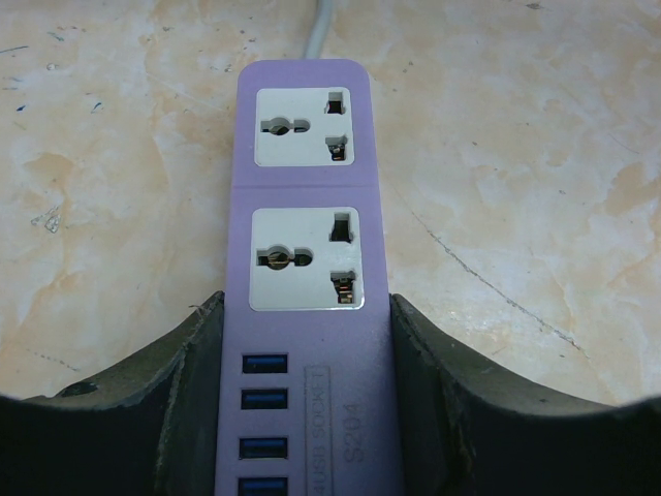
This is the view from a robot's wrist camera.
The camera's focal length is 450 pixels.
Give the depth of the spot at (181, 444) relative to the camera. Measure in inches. 3.4 inches
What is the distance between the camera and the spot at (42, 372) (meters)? 0.148 meters
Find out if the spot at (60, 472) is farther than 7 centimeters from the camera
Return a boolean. False
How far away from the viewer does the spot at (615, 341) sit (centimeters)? 16.1 centimeters
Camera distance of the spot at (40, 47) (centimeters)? 20.6 centimeters
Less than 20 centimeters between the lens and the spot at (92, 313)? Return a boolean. True
